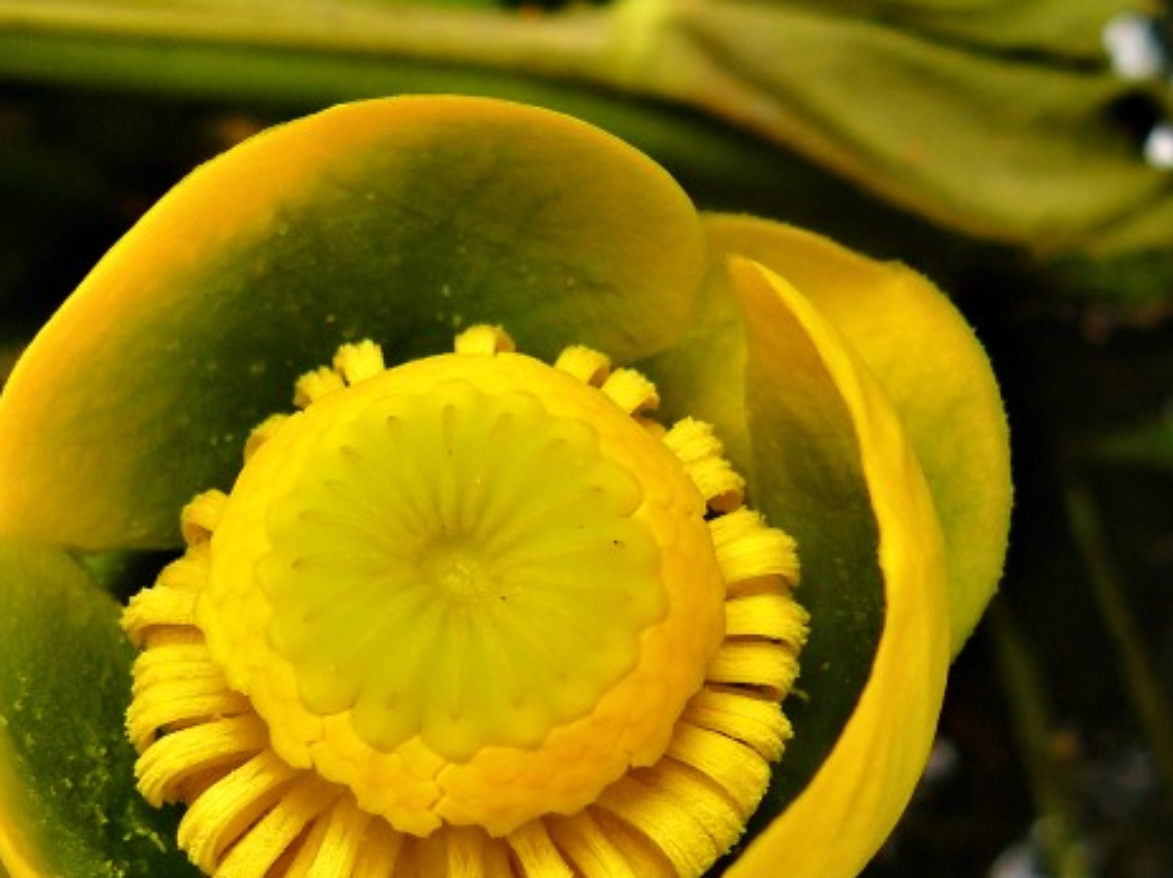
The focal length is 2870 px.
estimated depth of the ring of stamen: 11cm
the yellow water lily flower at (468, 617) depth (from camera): 11cm
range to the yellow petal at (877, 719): 10cm
